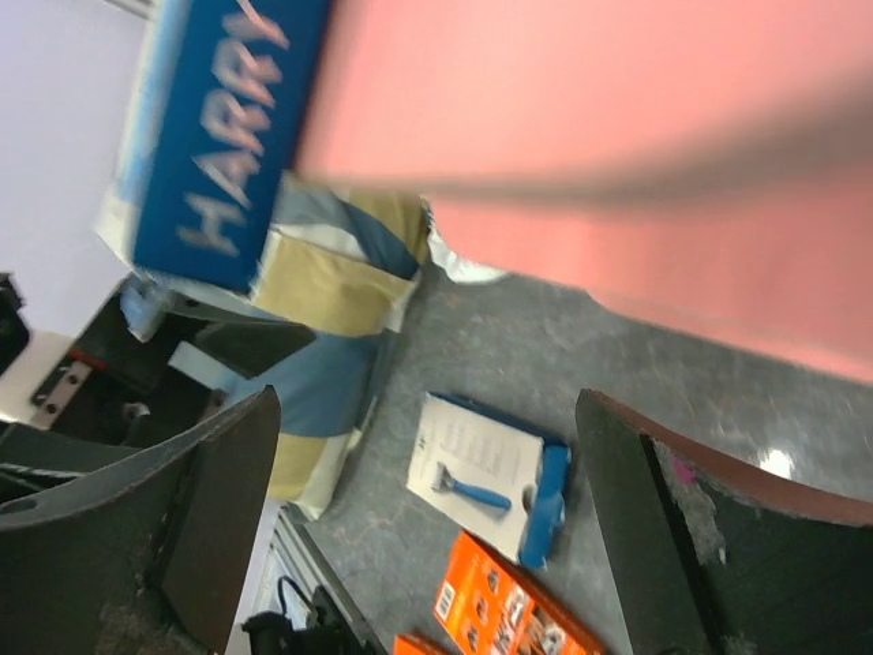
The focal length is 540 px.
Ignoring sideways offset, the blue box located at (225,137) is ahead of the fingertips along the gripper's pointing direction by 33 millimetres.
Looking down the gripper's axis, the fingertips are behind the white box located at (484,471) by 156 millimetres.
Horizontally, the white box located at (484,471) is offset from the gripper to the right.
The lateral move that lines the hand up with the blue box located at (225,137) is 46 millimetres to the left.
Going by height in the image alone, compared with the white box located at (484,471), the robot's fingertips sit higher.
